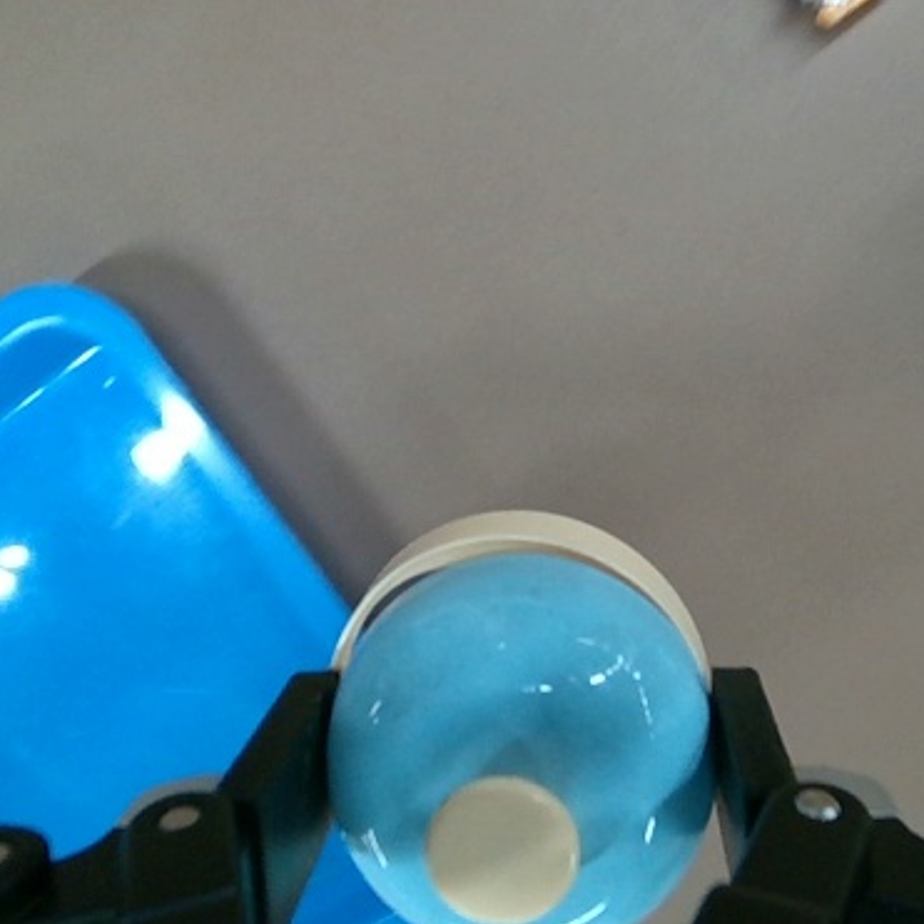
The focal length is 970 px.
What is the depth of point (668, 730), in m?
0.130
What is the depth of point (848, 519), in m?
0.331
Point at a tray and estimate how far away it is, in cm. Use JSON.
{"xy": [8, 559], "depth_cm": 36.0}
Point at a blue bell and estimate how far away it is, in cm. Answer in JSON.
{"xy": [519, 748], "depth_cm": 12.5}
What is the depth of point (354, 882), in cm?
36.9
